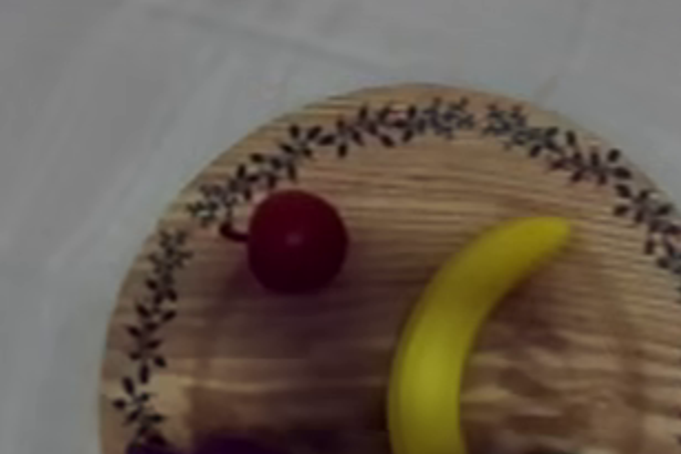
Operator: Which arrow key, right or left, moves a cursor on this image from the banana toward the red fruit at (297, 233)?
Robot: Left
Operator: If a robot used the red fruit at (297, 233)'s position as its estimate of where the banana is, which way would that estimate be off in the image, left or right?
Robot: Left
